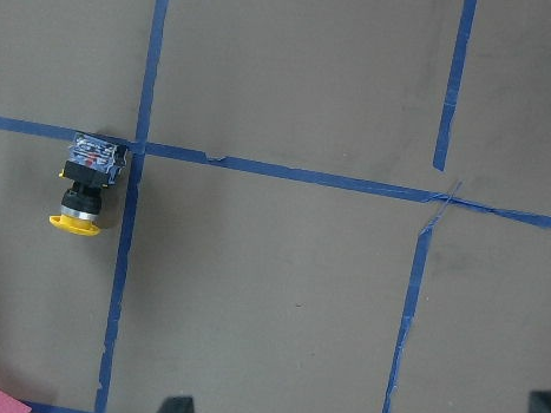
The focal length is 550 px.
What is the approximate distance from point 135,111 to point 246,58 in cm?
10.0

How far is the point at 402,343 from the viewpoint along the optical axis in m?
0.448

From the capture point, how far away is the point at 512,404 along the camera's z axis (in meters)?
0.443

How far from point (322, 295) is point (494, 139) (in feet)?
0.620

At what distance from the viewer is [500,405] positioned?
1.457 ft

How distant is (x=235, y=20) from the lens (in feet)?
1.455

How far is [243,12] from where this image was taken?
1.451 feet

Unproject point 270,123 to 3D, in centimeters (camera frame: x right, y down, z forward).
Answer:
(-0.4, -6.7, 44.6)

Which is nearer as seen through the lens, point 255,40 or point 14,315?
point 255,40

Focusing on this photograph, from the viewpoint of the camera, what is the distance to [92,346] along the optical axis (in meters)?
0.471

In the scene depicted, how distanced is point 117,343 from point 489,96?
367mm

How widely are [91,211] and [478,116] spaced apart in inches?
12.42

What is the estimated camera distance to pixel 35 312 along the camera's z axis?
0.473m

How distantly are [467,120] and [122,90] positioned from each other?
28.1cm

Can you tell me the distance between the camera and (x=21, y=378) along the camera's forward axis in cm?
47.7

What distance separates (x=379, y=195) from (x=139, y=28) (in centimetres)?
23.5

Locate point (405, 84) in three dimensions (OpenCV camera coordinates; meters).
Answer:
(0.104, -0.098, 0.435)

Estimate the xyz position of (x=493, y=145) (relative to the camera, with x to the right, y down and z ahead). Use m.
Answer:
(0.176, -0.049, 0.432)

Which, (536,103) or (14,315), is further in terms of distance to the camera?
(14,315)

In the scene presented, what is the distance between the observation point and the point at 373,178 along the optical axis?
442mm
